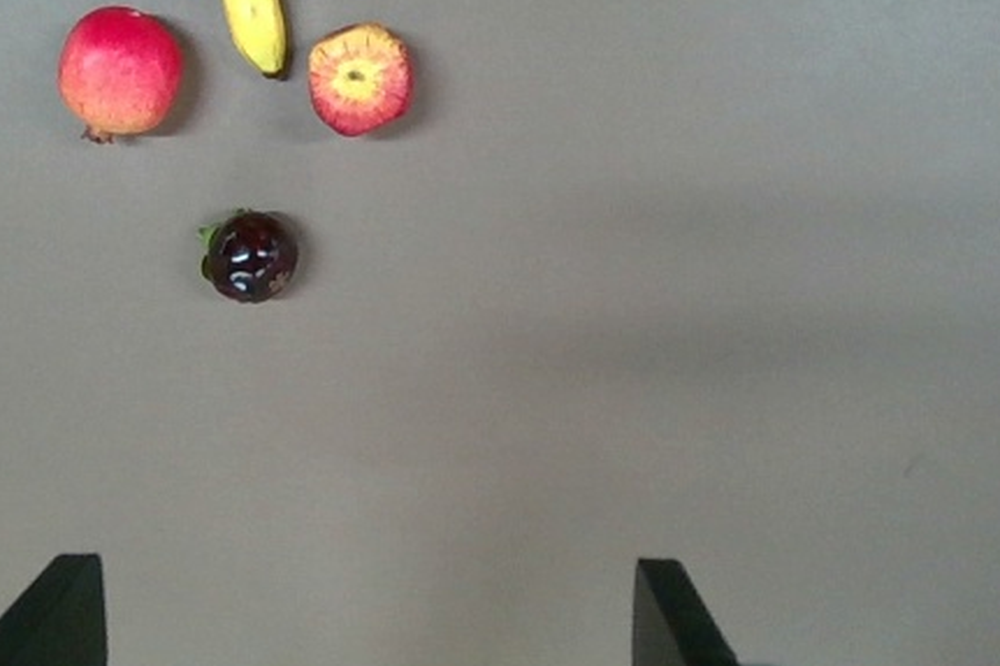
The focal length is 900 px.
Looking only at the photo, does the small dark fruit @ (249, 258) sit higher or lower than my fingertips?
higher
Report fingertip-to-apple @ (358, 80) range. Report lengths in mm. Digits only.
422
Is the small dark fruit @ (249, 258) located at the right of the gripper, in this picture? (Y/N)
N
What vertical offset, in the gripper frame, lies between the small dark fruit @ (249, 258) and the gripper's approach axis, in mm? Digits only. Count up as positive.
29
